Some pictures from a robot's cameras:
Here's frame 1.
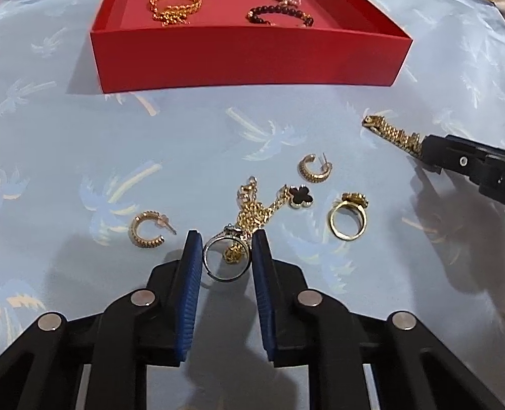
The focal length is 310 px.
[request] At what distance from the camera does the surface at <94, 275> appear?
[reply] 124 mm
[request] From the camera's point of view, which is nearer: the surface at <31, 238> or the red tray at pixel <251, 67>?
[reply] The surface at <31, 238>
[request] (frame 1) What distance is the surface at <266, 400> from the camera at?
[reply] 108 mm
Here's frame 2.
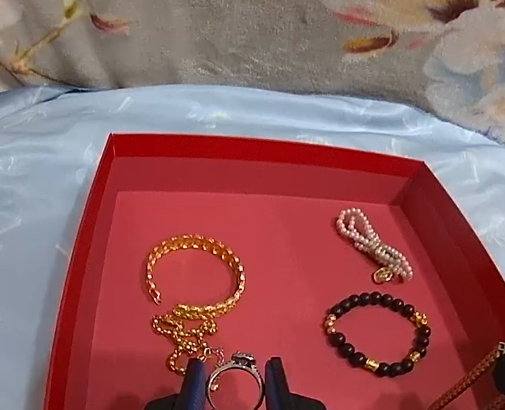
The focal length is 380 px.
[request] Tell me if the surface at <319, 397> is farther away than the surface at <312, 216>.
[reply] No
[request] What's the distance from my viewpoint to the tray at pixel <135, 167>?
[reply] 255 mm
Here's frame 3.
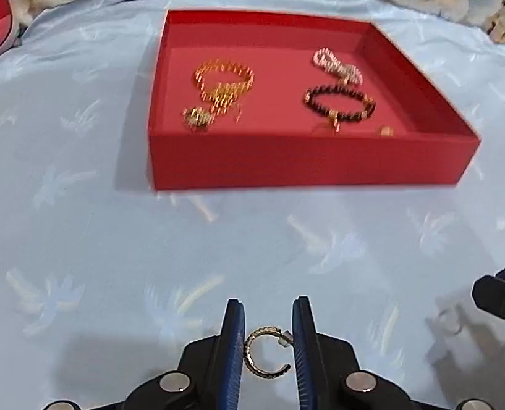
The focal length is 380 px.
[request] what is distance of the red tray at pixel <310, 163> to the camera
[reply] 246 mm
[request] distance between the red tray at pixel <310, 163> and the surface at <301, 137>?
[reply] 24 mm
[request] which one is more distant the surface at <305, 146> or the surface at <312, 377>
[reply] The surface at <305, 146>
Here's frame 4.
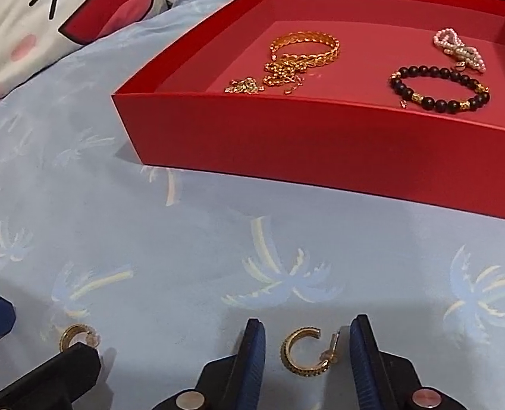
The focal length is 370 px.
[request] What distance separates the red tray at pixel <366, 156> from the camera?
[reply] 150 mm
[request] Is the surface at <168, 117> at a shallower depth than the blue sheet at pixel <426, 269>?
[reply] No
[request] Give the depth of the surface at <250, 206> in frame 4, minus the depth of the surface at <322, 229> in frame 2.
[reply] -94 mm
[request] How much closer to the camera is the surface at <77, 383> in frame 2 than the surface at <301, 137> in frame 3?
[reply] 93 mm
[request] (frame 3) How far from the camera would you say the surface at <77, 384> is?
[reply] 154 mm
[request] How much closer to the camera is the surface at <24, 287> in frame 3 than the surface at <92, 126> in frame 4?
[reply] 83 mm
